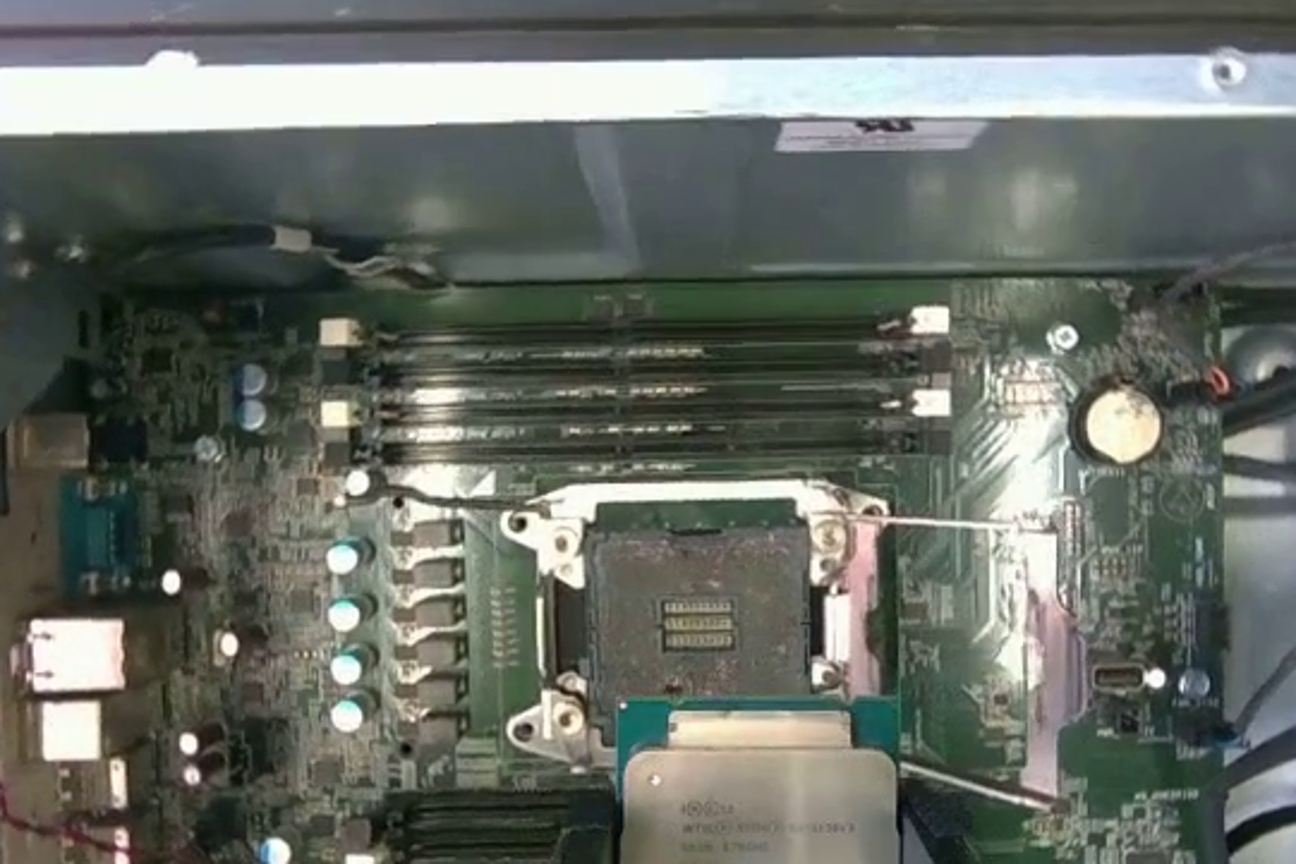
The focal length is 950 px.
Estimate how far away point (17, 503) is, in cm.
22.5
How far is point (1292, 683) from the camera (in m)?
0.272
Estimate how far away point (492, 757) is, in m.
0.255
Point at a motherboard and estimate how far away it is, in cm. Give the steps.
Pixel: (434, 527)
Endpoints: (173, 641), (1220, 614)
Size in pixels = √((1220 − 173)² + (641 − 614)²) = 1047 px
Actual size ≈ 28.1 cm
Depth = focal length × actual size / size in pixels = 950 × 28.1 / 1047 = 25.5 cm
